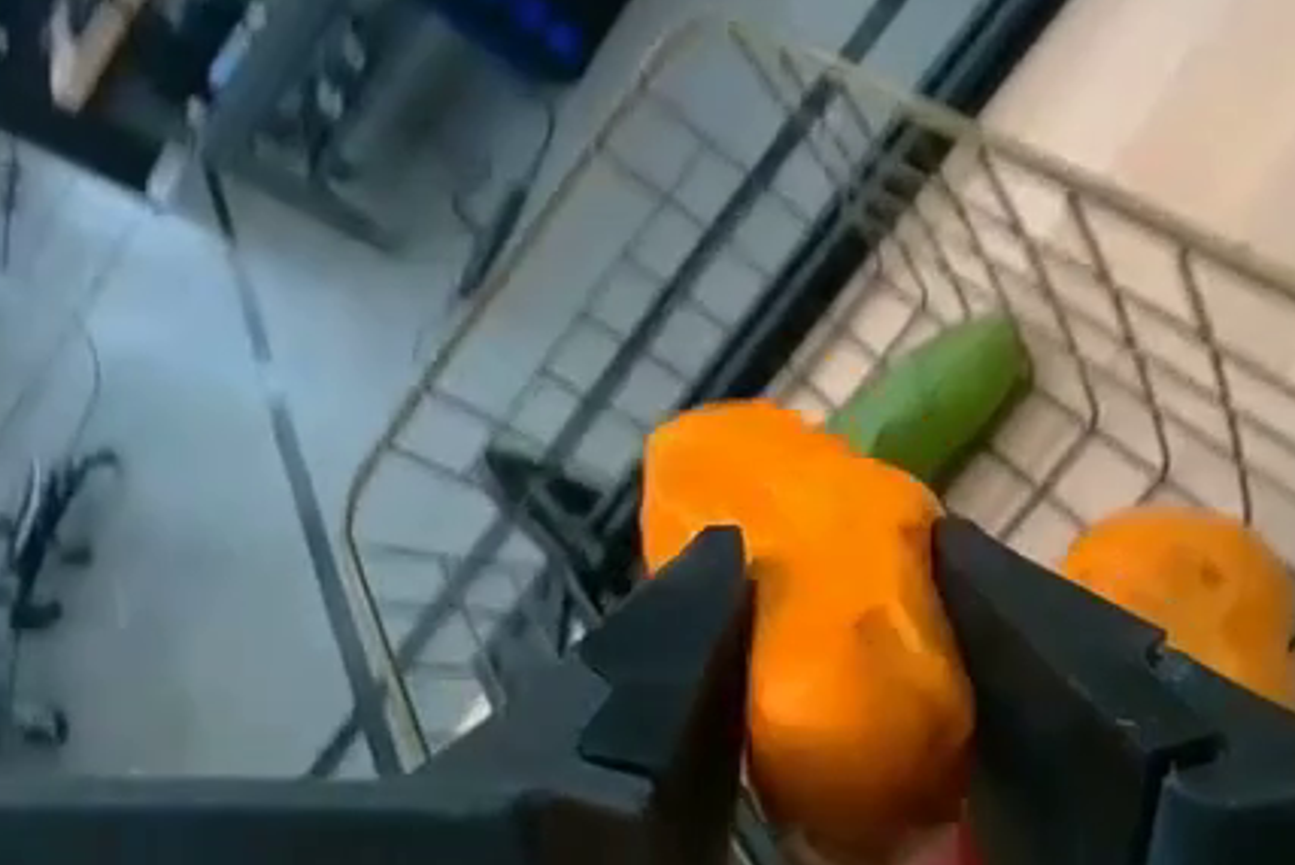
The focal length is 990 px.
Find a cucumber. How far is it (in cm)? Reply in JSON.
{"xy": [920, 414], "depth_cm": 31.7}
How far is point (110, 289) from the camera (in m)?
3.974
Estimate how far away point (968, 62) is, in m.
0.381
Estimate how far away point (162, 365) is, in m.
3.405
